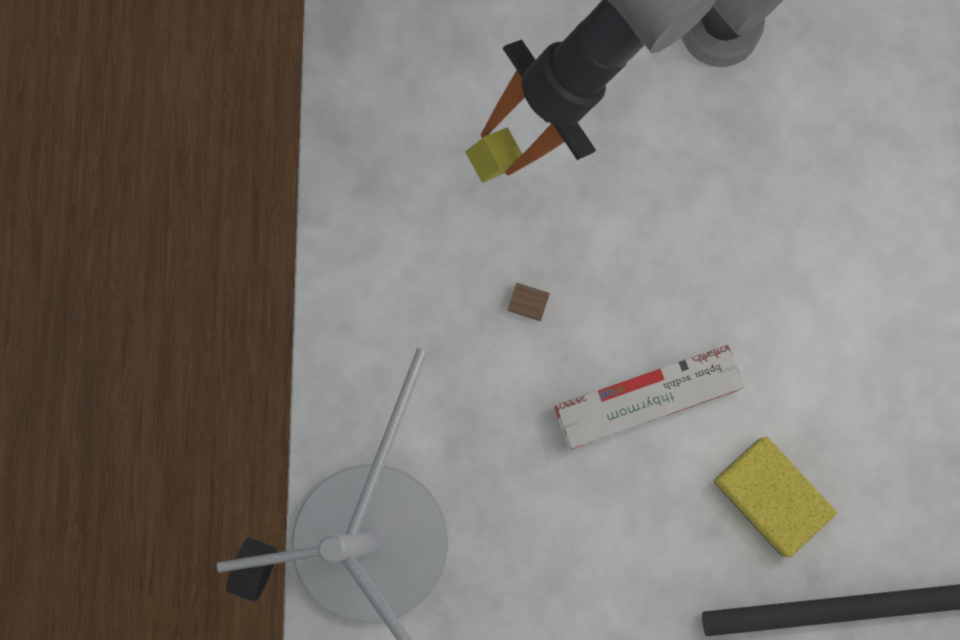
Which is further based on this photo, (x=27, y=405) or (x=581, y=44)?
(x=27, y=405)

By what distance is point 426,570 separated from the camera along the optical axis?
130.2cm

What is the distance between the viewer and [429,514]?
1.31 meters

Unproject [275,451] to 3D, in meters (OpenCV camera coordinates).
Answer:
(-0.354, 0.227, 2.228)

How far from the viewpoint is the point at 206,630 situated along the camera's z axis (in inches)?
85.87

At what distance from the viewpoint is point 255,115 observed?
7.619ft

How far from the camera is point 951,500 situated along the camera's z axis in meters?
1.32

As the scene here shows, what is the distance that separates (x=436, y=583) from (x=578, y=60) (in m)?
0.55

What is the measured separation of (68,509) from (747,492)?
4.428 ft

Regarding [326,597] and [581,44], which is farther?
[326,597]

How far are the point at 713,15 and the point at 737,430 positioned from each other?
1.407 ft

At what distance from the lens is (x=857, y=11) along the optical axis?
140.7 centimetres

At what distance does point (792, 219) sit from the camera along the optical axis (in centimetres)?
137.1

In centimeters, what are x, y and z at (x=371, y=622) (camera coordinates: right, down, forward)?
(-10.9, 30.4, 129.6)

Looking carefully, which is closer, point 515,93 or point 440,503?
point 515,93

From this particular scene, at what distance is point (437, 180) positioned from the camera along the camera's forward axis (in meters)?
1.38

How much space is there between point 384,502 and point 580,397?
0.743ft
